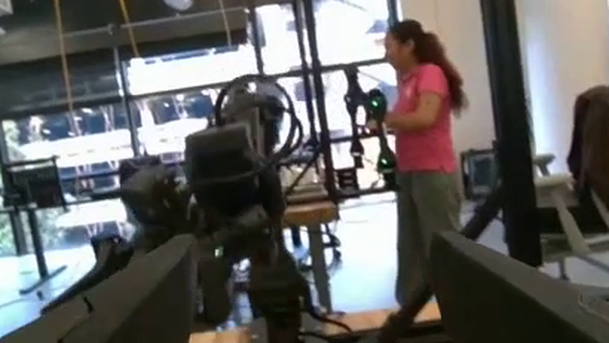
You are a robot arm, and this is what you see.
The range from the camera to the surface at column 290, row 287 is 0.686 m.
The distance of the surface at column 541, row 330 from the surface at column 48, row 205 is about 4.127 m.
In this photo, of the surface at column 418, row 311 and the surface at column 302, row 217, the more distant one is the surface at column 302, row 217.
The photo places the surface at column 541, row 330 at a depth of 0.072 m.
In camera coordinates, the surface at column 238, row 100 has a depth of 0.652 m.
